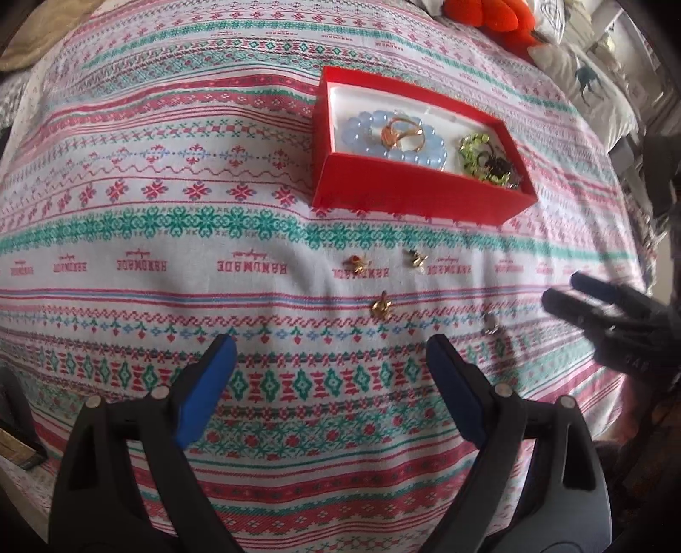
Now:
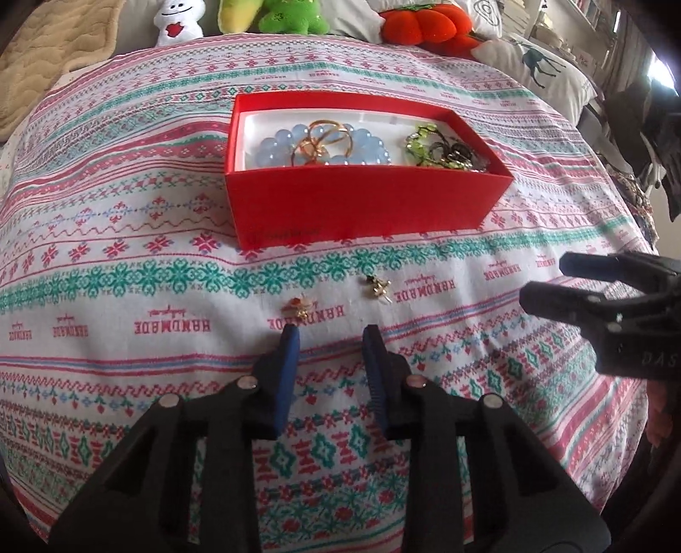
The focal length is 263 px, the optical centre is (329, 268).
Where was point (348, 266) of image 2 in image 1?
[398, 238]
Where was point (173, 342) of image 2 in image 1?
[255, 281]
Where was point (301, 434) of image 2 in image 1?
[347, 364]
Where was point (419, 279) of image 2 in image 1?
[446, 259]
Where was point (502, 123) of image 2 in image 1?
[541, 130]
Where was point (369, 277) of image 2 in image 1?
[411, 251]
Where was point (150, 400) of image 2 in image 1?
[225, 329]
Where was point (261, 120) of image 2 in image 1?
[342, 93]
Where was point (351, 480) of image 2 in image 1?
[378, 403]
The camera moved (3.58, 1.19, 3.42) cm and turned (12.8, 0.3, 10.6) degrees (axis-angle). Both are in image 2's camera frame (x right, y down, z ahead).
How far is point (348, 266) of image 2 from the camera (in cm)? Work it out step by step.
In image 1: (398, 238)
Lens distortion: small
Without the rotation = (398, 238) rotated by (-12.8, -0.3, -10.6) degrees = (395, 285)
Disparity in x = 395 − 348 = 47 px
Pixels from centre = 395 − 329 = 66 px
Depth = (focal length × move right − pixels from centre × move ahead) / disparity = (263 × 3.58 − 66 × 3.42) / 47 = (941.54 − 225.72) / 47 = 715.82 / 47 = 15.2 cm
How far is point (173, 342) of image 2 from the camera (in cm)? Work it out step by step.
In image 1: (255, 281)
Lens distortion: too large to triangulate
Estimated depth ≈ 10.5 cm
